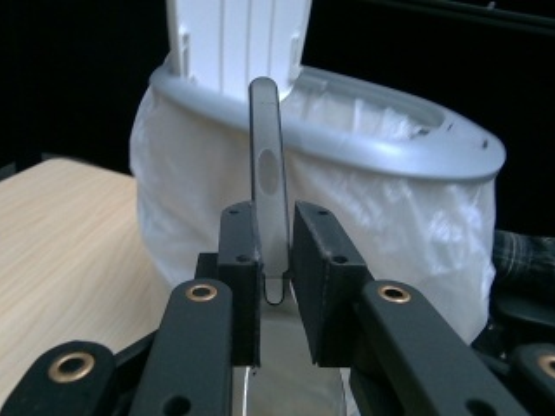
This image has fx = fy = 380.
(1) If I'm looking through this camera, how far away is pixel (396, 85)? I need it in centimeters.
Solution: approximately 122.5 centimetres
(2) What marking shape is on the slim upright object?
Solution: Oval
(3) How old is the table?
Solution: I can't tell the table's age from a photo.
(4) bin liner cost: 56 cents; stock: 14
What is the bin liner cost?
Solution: 56 cents
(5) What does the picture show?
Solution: A black two-fingered gripper is at a slim grey object in front of a bin with a grey rim and a white plastic liner, beside a light wooden surface.
